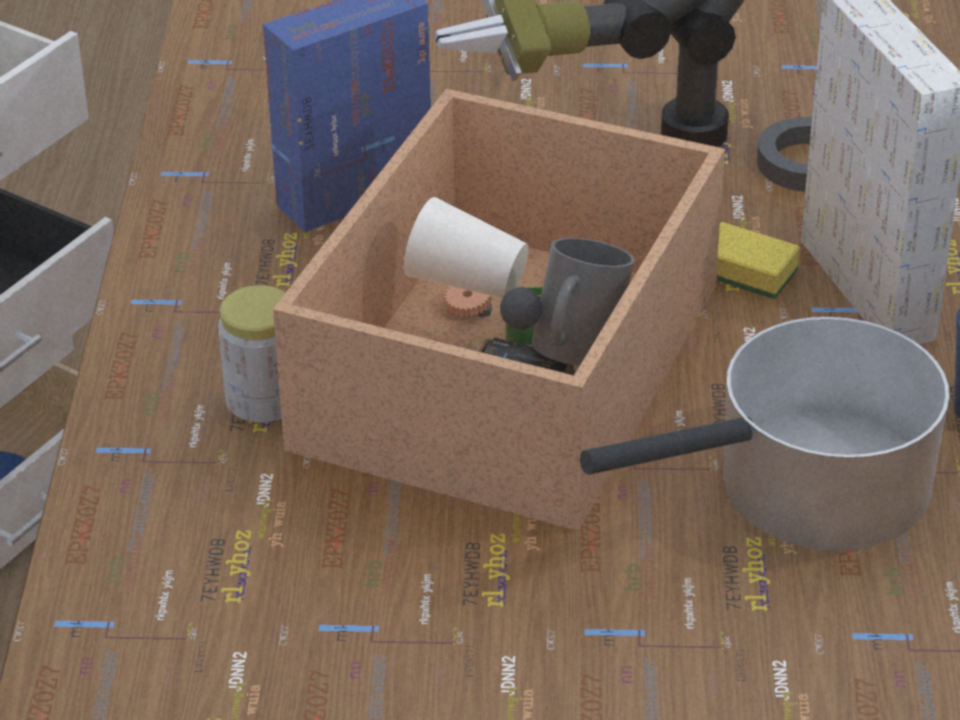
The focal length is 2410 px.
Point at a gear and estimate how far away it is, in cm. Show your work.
Location: (465, 301)
Opposite edges: (444, 298), (485, 307)
Size in the image = sqrt((485 - 444)**2 + (307 - 298)**2) = 42 px
Actual size ~ 4.4 cm
Distance = focal length * actual size / size in the image = 2410 * 4.4 / 42 = 252.5 cm
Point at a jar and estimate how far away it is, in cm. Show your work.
Location: (250, 353)
Opposite edges: (248, 420), (252, 286)
Size in the image = sqrt((252 - 248)**2 + (420 - 286)**2) = 134 px
Actual size ~ 13.0 cm
Distance = focal length * actual size / size in the image = 2410 * 13.0 / 134 = 233.8 cm
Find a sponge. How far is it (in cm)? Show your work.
Location: (755, 261)
Opposite edges: (718, 251), (793, 274)
Size in the image = sqrt((793 - 718)**2 + (274 - 251)**2) = 78 px
Actual size ~ 8.1 cm
Distance = focal length * actual size / size in the image = 2410 * 8.1 / 78 = 250.3 cm
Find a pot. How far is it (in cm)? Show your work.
Location: (824, 411)
Opposite edges: (742, 515), (809, 318)
Size in the image = sqrt((809 - 742)**2 + (515 - 318)**2) = 208 px
Actual size ~ 20.1 cm
Distance = focal length * actual size / size in the image = 2410 * 20.1 / 208 = 232.9 cm
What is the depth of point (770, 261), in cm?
247.2
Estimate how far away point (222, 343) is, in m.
2.29
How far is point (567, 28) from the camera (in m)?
2.54
